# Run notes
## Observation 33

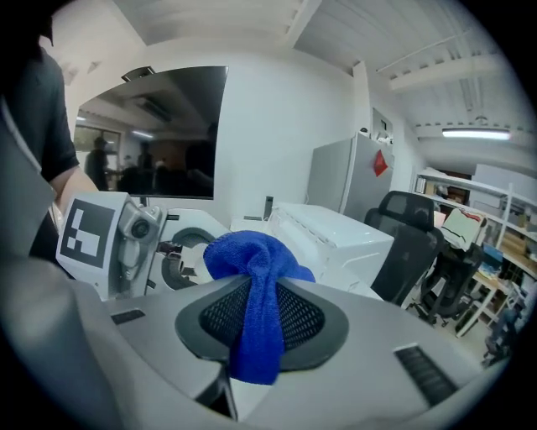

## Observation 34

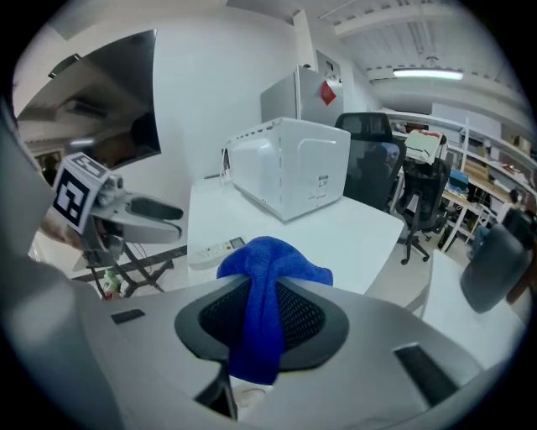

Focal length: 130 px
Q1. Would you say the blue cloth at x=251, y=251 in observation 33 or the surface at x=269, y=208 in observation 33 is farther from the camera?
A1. surface at x=269, y=208 in observation 33

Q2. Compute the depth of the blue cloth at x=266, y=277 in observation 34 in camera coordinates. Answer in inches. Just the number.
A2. 4

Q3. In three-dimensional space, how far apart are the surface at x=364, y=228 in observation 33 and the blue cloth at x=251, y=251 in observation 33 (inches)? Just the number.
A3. 17

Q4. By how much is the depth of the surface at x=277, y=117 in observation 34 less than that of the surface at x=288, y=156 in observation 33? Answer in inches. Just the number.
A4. 10

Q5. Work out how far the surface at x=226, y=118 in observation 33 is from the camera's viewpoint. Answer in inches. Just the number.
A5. 36

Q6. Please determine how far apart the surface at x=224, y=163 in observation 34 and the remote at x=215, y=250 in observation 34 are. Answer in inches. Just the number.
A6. 38

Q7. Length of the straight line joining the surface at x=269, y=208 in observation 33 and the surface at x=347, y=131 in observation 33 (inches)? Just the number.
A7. 49

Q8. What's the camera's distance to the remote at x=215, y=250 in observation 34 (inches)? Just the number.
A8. 10

